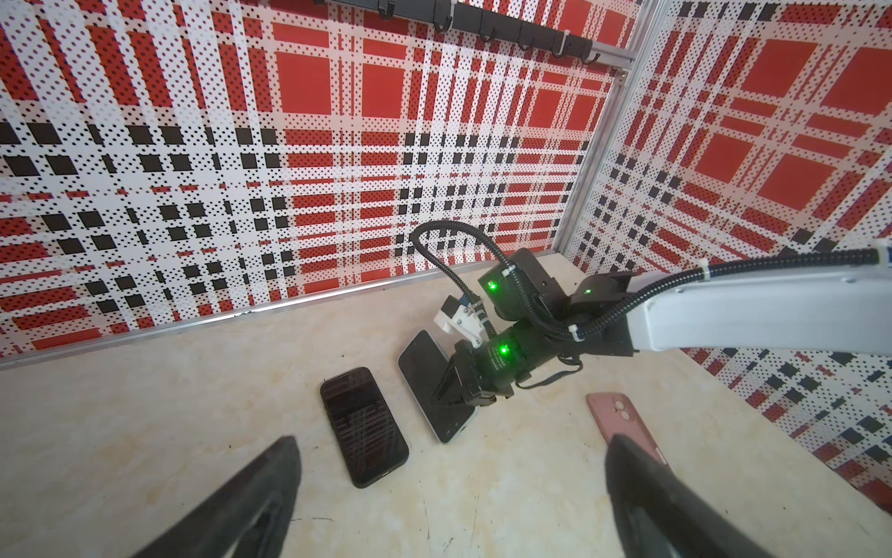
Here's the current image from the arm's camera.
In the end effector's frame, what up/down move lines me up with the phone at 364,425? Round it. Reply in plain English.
Go 27 centimeters down.
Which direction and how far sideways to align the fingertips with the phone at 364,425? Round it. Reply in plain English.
Should be 12 centimeters to the left.
